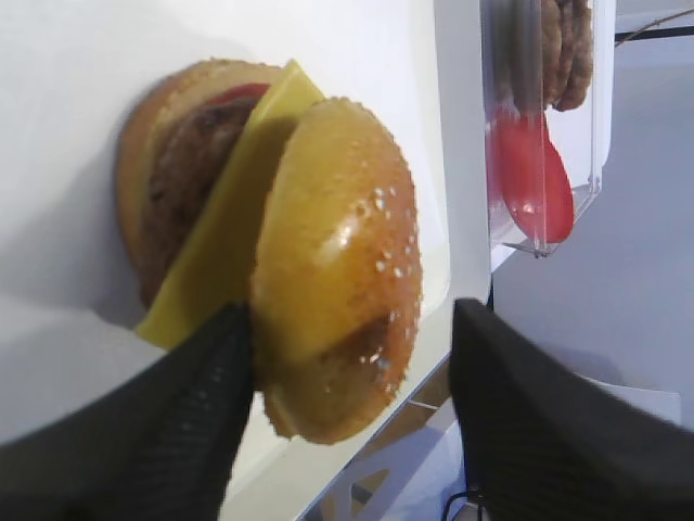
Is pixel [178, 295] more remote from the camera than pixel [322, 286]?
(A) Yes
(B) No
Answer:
(A) Yes
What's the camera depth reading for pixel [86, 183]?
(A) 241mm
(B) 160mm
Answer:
(B) 160mm
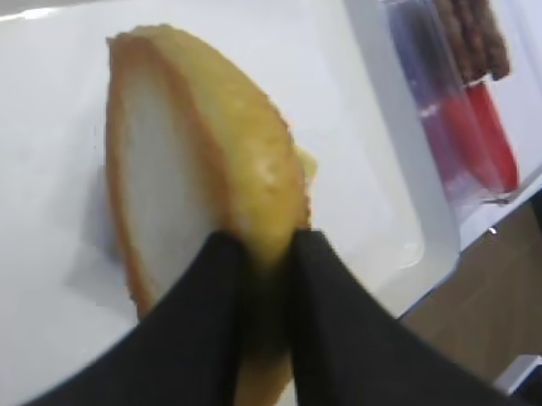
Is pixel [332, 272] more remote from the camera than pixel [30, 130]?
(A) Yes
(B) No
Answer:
(B) No
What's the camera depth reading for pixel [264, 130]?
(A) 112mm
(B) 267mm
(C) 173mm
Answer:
(A) 112mm
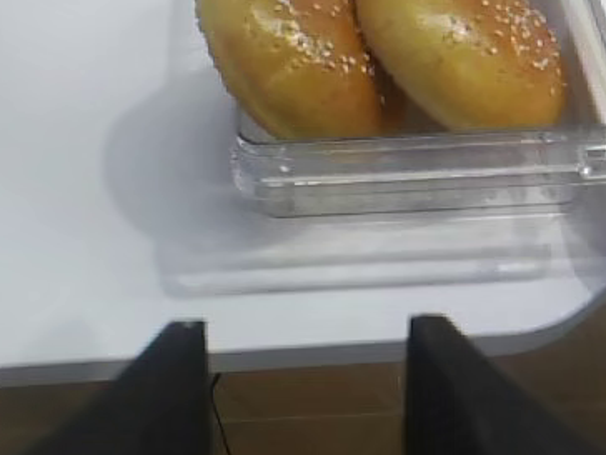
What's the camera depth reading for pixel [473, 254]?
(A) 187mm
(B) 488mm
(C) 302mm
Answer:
(C) 302mm
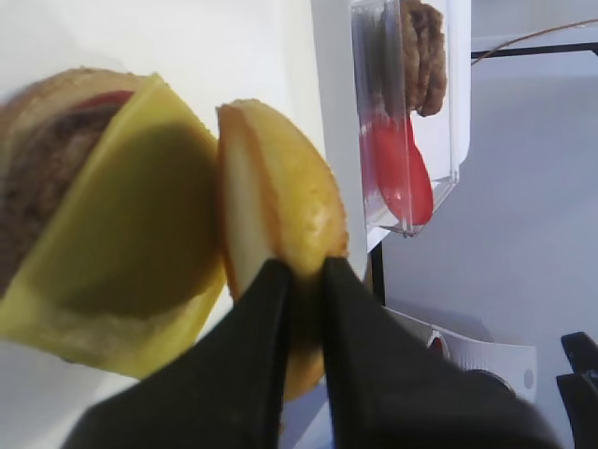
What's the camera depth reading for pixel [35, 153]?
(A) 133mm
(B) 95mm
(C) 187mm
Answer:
(A) 133mm
